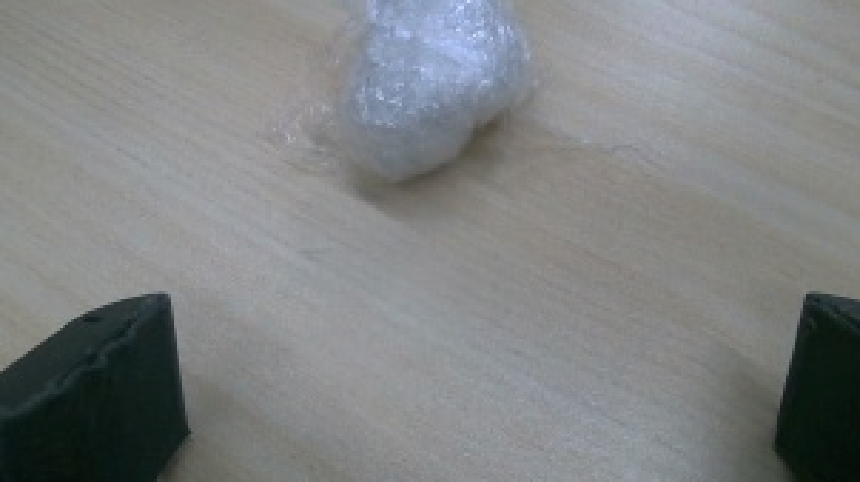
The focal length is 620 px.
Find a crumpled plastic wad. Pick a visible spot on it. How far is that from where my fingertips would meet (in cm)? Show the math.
Where the fingertips would meet: pixel (469, 303), depth ~ 11.2 cm
Crumpled plastic wad: pixel (428, 58), depth ~ 10.9 cm
Ahead = object depth - fingertip depth = 10.9 - 11.2 = -0.3 cm
Right of the fingertips ~ -0.7 cm
Down from the fingertips ~ -4.3 cm
Straight-line distance = sqrt(ahead**2 + right**2 + down**2) = sqrt((-0.3)**2 + (-0.7)**2 + (-4.3)**2) = 4.4 cm
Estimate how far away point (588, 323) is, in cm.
10.9
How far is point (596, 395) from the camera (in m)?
0.10
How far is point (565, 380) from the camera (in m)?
0.10
